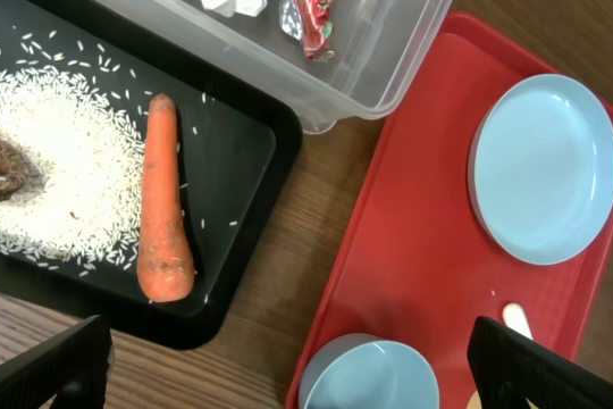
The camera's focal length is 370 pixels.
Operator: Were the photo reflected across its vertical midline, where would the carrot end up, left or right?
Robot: right
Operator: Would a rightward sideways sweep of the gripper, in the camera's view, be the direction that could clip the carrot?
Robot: no
